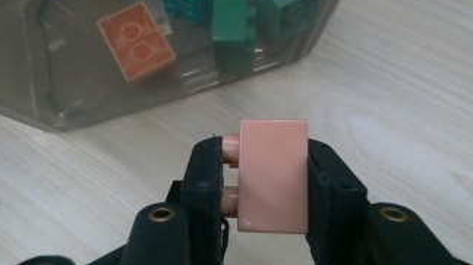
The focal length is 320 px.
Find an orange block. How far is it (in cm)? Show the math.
Position in the image: (136, 41)
Edges: (113, 53), (159, 30)
Apparent size = √((159 − 113)² + (53 − 30)²) = 51 px
Actual size ≈ 2.2 cm
Depth = focal length × actual size / apparent size = 320 × 2.2 / 51 = 13.8 cm
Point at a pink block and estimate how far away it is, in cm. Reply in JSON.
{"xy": [274, 174], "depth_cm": 9.2}
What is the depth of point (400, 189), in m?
0.186
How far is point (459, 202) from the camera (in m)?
0.183
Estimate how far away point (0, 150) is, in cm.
20.3
